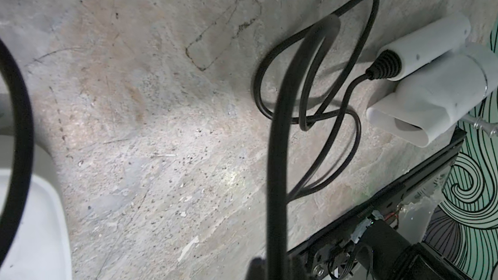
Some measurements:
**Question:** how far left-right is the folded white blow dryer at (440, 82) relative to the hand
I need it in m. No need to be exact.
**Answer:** Right: 0.17 metres

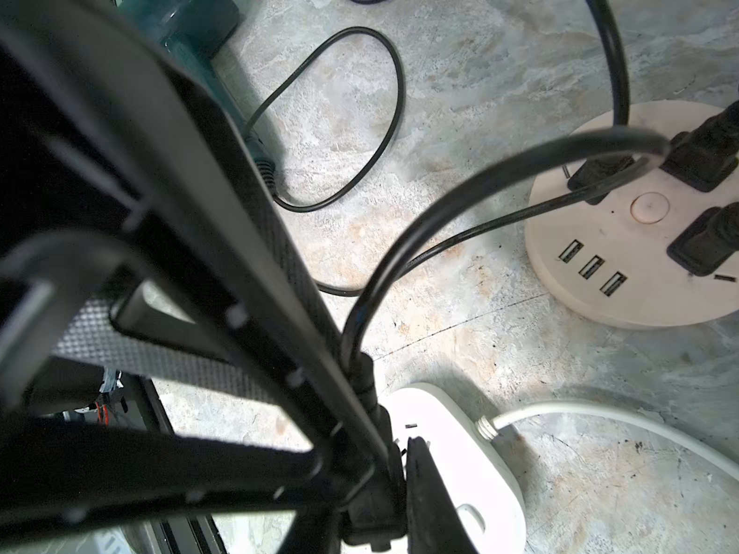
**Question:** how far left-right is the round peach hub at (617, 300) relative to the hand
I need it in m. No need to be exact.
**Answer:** Right: 0.12 metres

